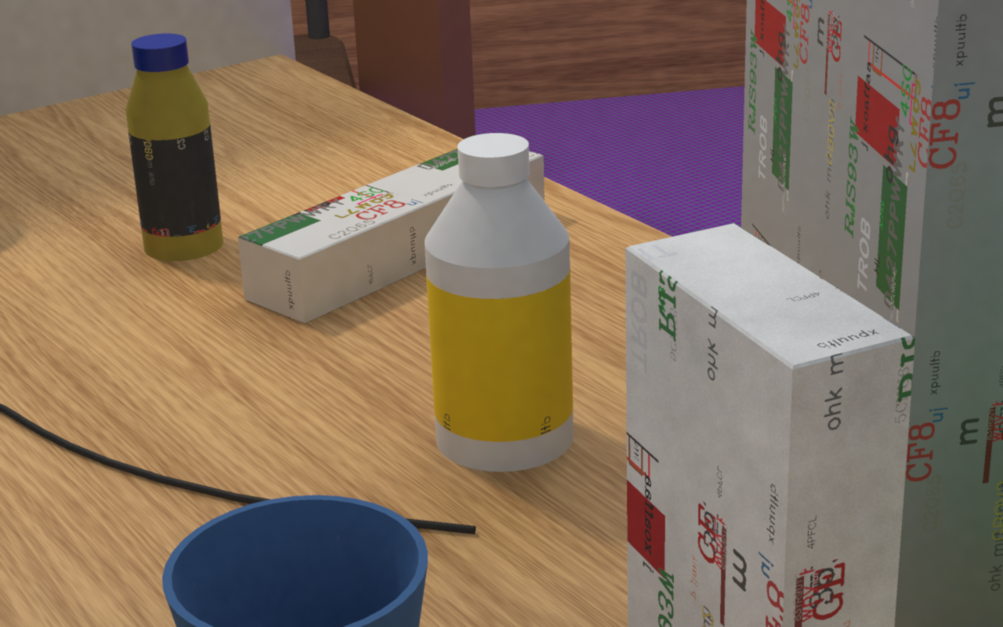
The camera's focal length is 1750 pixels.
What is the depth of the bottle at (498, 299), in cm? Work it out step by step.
Physical size ≈ 14.8 cm
Edges: (494, 133), (503, 471)
Size in the image = √((503 − 494)² + (471 − 133)²) = 338 px
Depth = focal length × physical size ÷ size in the image = 1750 × 14.8 ÷ 338 = 76.6 cm
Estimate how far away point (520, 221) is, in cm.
73.3
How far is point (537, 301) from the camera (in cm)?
74.0
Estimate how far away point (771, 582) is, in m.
0.496
